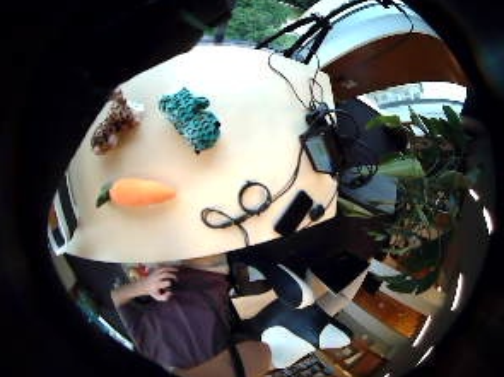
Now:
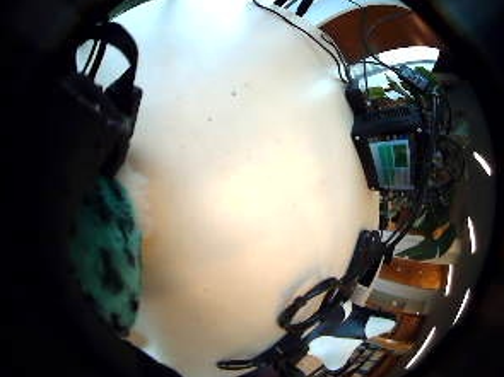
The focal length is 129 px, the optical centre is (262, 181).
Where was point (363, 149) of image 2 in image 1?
[304, 145]
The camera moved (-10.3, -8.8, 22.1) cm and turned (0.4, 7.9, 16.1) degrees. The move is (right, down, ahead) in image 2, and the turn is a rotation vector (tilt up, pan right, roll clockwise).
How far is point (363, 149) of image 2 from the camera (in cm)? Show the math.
Match in image 1: (304, 145)
Lens distortion: too large to triangulate
Depth by eye: about 14.6 cm
